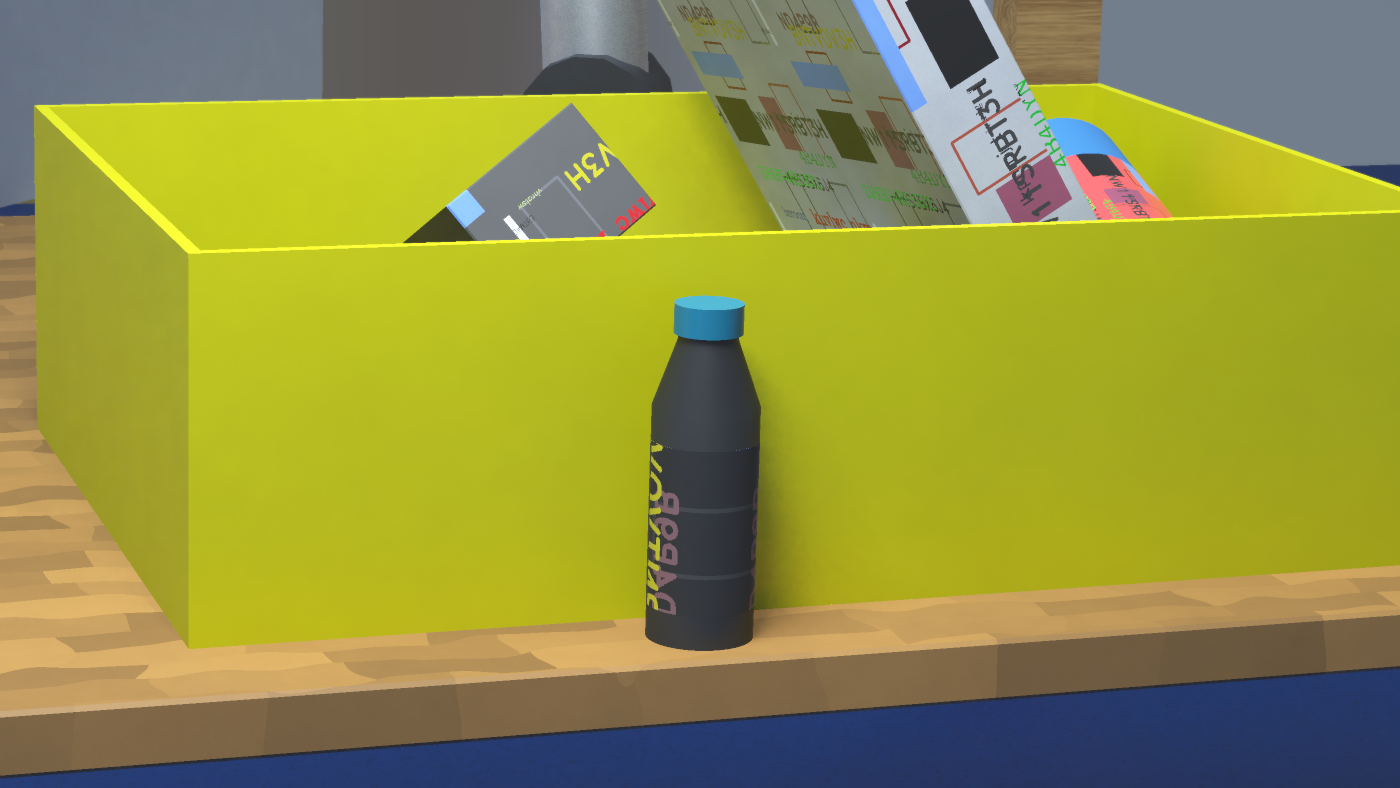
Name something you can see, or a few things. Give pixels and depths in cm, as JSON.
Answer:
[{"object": "bottle", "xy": [703, 484], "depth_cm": 155.1}]

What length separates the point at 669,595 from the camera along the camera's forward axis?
5.138 ft

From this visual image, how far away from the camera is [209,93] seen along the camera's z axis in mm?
6650

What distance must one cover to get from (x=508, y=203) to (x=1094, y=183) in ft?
1.18

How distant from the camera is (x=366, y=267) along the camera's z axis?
60.45 inches

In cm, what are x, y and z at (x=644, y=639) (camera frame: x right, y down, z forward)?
(-2.4, 10.6, 158.1)

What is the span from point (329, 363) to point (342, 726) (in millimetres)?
153

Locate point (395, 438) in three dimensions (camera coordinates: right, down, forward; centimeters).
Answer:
(-12.9, 1.9, 155.7)

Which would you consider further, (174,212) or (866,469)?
(174,212)

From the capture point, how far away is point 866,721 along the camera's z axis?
3573 millimetres

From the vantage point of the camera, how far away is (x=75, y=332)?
5.860 feet

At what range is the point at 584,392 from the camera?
158.0 cm

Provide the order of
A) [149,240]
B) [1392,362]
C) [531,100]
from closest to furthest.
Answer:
[149,240]
[1392,362]
[531,100]

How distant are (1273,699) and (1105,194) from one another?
1.87 metres

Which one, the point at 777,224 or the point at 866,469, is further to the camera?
the point at 777,224

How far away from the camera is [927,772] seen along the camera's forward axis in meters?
3.43

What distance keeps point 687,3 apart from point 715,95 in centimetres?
6.6

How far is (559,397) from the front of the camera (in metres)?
1.58
